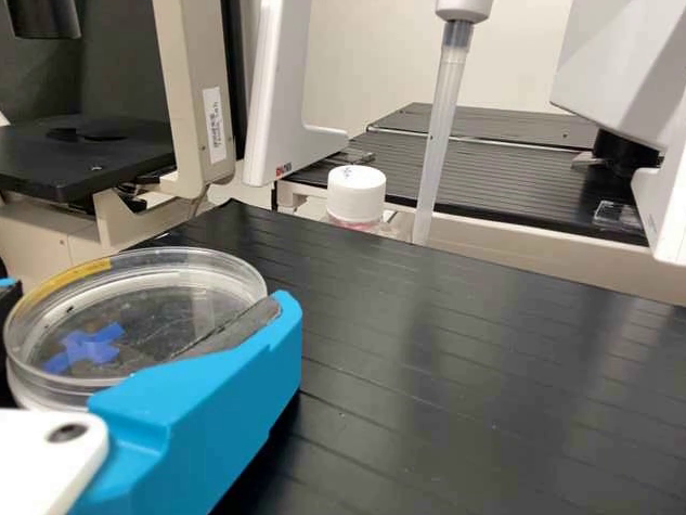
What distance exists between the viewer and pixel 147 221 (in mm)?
289

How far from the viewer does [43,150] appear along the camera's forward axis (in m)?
0.28

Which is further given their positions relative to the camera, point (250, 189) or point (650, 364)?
point (250, 189)

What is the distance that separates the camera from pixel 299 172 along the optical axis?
307 mm

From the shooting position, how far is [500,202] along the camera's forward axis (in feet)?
0.94

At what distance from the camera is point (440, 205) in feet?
0.93

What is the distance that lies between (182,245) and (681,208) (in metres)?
0.22

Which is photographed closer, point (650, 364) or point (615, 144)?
point (650, 364)

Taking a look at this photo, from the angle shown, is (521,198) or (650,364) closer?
(650,364)

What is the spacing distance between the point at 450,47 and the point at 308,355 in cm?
16.2

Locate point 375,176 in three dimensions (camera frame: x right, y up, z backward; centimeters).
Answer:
(1.8, 4.4, -26.6)

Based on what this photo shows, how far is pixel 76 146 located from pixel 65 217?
0.138 ft

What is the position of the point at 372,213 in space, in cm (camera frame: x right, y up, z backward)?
(1.6, 2.4, -26.3)

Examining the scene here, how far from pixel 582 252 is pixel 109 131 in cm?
28.8

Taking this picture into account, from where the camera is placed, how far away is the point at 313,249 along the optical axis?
0.24 m

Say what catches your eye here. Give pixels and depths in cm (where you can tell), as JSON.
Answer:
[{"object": "white-capped bottle", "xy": [358, 194], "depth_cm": 25.8}, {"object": "clear petri dish", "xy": [150, 305]}]

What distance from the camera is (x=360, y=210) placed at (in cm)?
26.1

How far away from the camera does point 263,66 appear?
0.27 metres
